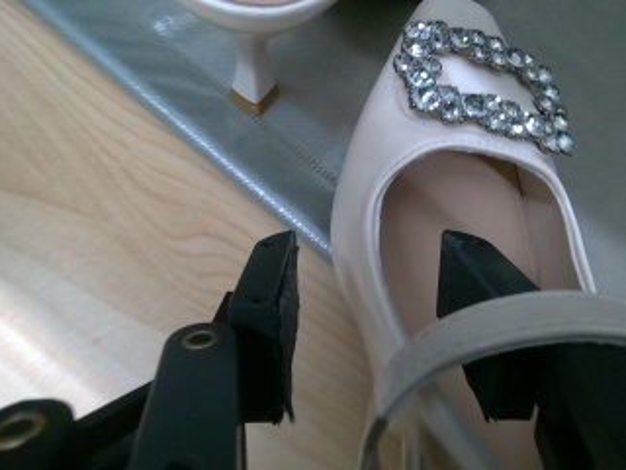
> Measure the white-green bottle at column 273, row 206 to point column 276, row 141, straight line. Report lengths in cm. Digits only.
not visible
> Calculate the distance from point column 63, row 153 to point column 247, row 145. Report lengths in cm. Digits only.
7.3
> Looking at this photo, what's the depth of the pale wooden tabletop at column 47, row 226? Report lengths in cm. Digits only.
16.4
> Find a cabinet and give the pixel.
not in the image
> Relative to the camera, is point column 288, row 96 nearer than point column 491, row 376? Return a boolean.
false
